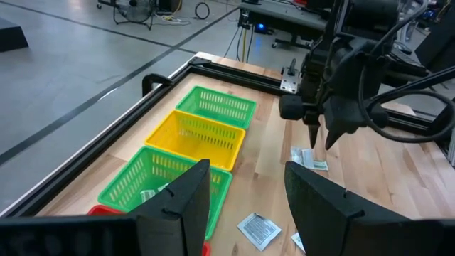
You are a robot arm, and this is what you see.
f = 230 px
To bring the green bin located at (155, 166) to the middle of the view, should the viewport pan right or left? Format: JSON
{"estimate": "left"}
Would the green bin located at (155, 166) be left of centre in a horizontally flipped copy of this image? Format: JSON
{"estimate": "no"}
